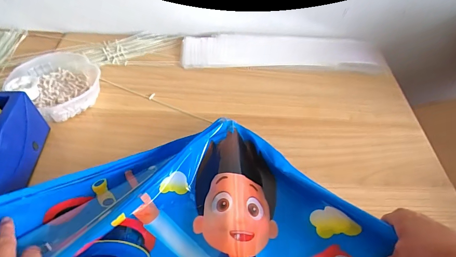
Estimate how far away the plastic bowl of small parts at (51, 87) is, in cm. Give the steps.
Opposite edges: (1, 88), (100, 88)
True size ≈ 19.1 cm
Size in the image = 100 - 1 = 99 px
Focal length ≈ 300 px
Distance = focal length × true size / size in the image = 300 × 19.1 / 99 = 57.9 cm
